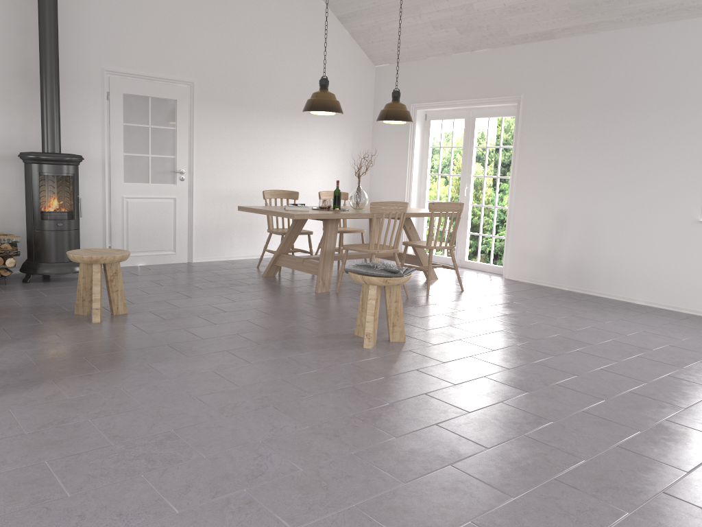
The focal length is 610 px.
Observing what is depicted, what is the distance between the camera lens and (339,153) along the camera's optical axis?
839 centimetres

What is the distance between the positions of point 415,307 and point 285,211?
59.1 inches

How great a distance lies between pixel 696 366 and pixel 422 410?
2.13 m

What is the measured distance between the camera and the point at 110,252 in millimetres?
4548

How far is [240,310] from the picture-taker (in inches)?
192

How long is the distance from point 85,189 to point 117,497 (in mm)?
4920

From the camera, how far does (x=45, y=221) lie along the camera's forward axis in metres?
5.58

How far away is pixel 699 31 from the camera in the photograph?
5.39 m

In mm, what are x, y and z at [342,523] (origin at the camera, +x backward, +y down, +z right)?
(-1986, 848, -28)

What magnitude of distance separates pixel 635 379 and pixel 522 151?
377 centimetres

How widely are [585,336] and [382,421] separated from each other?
2.39 metres

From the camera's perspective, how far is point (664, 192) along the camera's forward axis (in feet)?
18.7

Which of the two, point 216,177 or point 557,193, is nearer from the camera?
point 557,193

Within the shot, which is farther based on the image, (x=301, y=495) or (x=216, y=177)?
(x=216, y=177)

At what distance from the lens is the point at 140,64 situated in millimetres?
6484

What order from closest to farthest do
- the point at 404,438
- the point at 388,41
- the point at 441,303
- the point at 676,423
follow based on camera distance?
the point at 404,438 → the point at 676,423 → the point at 441,303 → the point at 388,41

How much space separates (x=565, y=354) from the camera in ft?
13.3

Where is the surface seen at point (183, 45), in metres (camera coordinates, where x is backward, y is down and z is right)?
(-6.76, -2.42, -1.86)

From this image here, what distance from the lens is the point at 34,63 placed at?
5.84 m

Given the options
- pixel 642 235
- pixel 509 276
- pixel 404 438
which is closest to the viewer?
pixel 404 438

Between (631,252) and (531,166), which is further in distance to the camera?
(531,166)

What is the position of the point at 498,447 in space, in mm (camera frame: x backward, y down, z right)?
(-2601, 787, 629)

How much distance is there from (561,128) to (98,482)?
18.9ft
